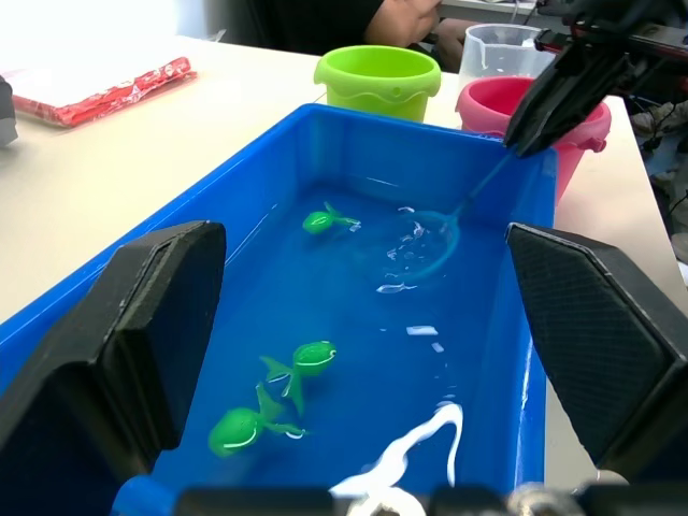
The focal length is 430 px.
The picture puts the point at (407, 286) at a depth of 0.27 meters.
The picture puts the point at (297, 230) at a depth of 0.32 meters.
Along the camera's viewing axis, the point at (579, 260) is 0.07 meters out.
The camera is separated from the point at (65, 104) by 0.48 meters.
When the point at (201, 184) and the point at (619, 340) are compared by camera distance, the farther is the point at (201, 184).
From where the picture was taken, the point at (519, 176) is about 0.26 meters away.
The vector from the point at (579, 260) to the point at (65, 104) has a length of 0.58 meters.
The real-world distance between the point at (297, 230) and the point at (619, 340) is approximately 0.27 meters.
